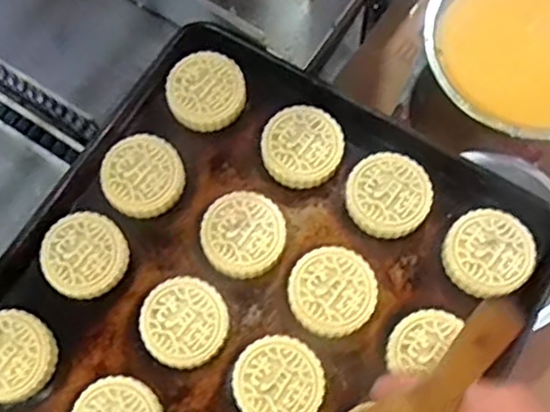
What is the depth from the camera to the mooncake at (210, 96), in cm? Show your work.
Opposite edges: (206, 50), (205, 132)
True span parallel to the image plane ~ 7.7 cm
Apparent span = sqrt((206 - 205)**2 + (132 - 50)**2) = 82 px
Focal length ~ 680 px
Distance from the camera = focal length * true span / apparent span = 680 * 7.7 / 82 = 63.9 cm
